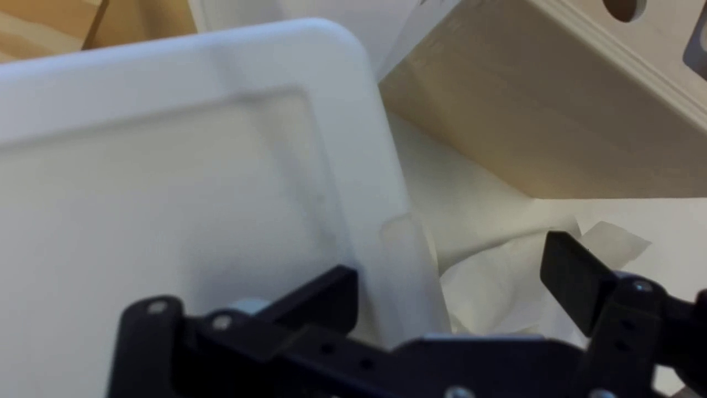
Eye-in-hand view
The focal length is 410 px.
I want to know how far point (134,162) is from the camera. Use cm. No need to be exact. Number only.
13

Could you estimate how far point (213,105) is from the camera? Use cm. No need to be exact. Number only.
13

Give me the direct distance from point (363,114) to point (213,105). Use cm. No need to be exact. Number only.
5

